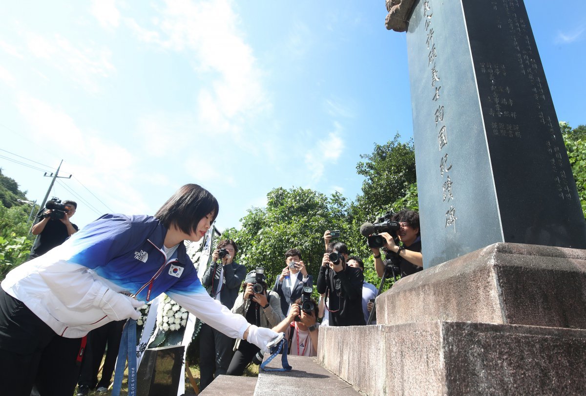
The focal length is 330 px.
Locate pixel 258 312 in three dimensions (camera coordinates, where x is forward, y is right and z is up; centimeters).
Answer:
(427, -45, -147)

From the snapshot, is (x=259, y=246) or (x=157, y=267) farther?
(x=259, y=246)

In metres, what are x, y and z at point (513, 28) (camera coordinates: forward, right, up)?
(2.51, 1.67, 1.28)

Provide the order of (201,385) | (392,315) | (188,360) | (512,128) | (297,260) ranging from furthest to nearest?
(188,360) → (297,260) → (201,385) → (392,315) → (512,128)

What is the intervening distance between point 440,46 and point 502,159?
4.34ft

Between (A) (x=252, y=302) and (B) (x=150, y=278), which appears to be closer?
(B) (x=150, y=278)

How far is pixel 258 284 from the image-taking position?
12.2ft

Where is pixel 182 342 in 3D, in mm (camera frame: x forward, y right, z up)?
(4406, -1470, -1924)

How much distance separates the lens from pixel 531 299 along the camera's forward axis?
4.70ft

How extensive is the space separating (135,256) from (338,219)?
44.3ft

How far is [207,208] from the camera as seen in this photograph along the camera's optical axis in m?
2.25

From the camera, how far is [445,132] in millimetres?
2545

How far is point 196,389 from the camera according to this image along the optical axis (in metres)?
4.35

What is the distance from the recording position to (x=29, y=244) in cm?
666

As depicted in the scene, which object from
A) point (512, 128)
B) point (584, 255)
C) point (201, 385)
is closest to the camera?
point (584, 255)

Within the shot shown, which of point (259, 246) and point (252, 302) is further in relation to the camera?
point (259, 246)

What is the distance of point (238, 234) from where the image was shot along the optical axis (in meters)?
14.7

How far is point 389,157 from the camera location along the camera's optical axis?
1739 centimetres

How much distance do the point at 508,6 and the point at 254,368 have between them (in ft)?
21.7

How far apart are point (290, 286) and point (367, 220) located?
8561 millimetres

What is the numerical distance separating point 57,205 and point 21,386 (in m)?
3.28

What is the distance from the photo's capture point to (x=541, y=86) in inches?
91.7

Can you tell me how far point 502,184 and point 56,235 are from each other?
5.15m
